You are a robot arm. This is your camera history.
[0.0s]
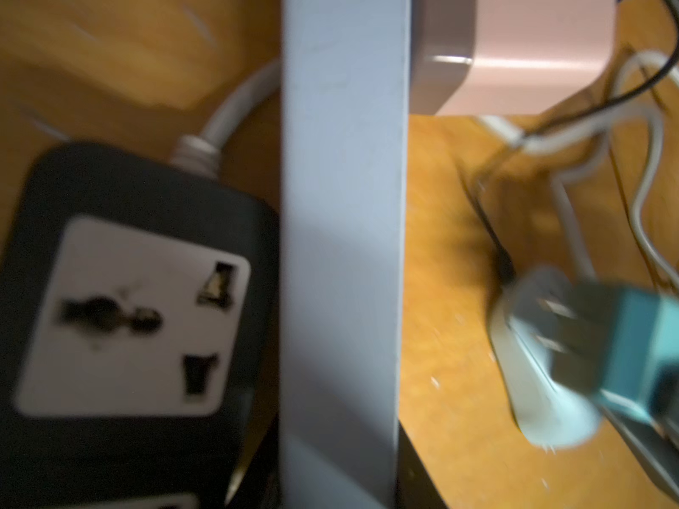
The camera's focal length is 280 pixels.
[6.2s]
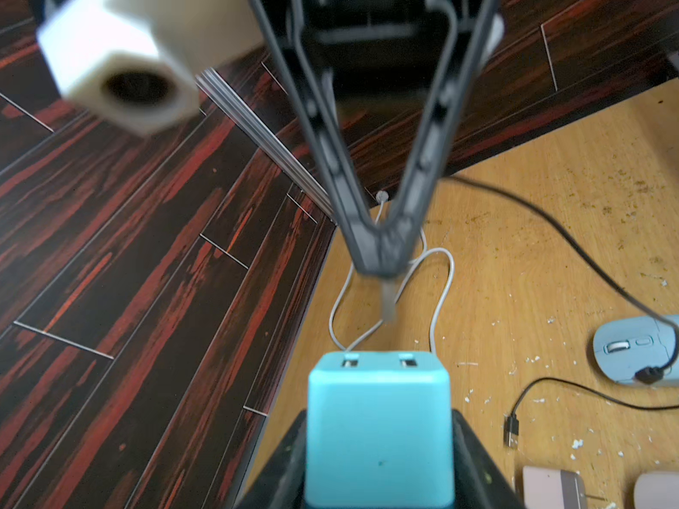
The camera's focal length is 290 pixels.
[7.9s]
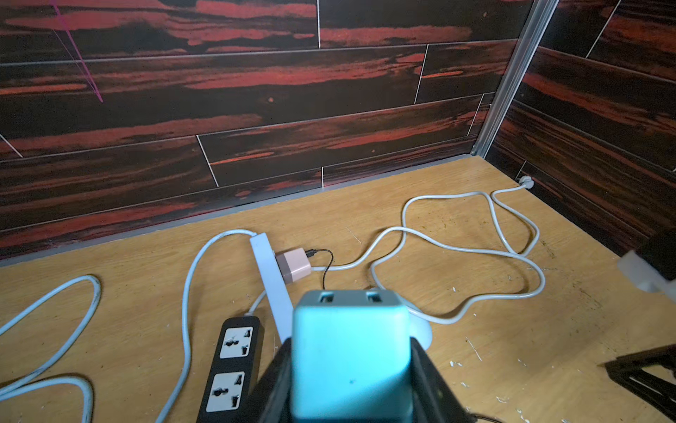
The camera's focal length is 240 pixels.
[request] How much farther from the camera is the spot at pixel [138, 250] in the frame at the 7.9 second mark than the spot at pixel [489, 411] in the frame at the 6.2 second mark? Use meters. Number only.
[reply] 0.11
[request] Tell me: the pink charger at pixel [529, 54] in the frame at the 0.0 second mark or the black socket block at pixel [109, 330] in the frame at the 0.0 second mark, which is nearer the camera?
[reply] black socket block
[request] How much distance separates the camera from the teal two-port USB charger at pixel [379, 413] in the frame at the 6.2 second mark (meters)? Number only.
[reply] 0.07
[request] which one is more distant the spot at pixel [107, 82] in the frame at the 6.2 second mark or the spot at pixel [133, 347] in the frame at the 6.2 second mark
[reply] spot at pixel [133, 347] in the frame at the 6.2 second mark
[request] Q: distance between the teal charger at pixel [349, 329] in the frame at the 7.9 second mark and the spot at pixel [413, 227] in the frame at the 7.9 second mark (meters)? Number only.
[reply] 0.44
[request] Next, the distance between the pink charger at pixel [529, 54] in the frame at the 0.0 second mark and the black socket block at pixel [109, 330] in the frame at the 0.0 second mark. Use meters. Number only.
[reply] 0.11
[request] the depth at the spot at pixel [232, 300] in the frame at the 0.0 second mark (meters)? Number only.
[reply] 0.07
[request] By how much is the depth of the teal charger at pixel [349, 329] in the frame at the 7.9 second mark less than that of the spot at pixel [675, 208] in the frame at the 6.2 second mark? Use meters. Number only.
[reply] 0.21
